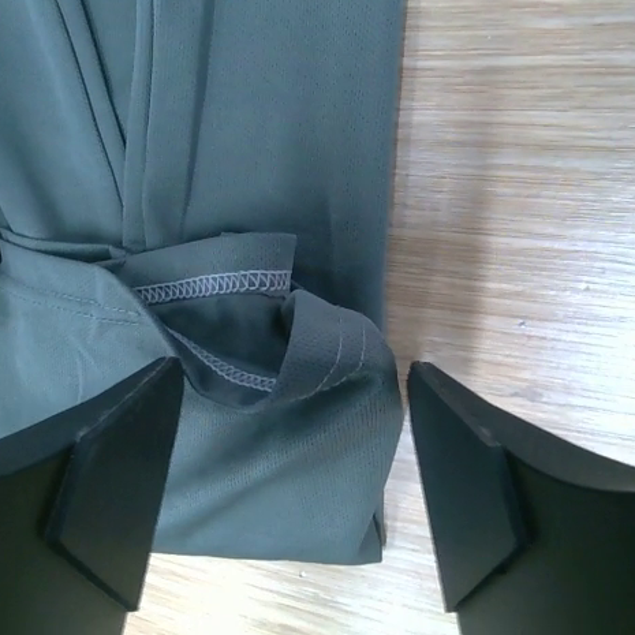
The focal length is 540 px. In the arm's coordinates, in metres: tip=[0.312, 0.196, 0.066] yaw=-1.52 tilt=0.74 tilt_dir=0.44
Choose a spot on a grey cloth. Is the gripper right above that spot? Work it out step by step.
Grey cloth: at (170, 148)
Going straight down, the gripper lands at: (291, 372)
Offset right in the image ≈ -0.059 m
Offset up in the image ≈ 0.065 m
Image right, in the arm's axes = (cos(yaw), sin(yaw)) = (cos(-1.52), sin(-1.52)) = (0.051, -0.999)
Image up, in the arm's axes = (-sin(yaw), cos(yaw)) = (0.999, 0.051)
Move = offset right * image right + offset up * image up = -0.059 * (0.051, -0.999) + 0.065 * (0.999, 0.051) = (0.062, 0.062) m
Goal = tip + move = (0.312, 0.196) + (0.062, 0.062) = (0.374, 0.258) m
Distance to move = sqrt(0.062^2 + 0.062^2) = 0.088 m
Lined up (within 0.02 m)? 0.088 >= 0.02, so no
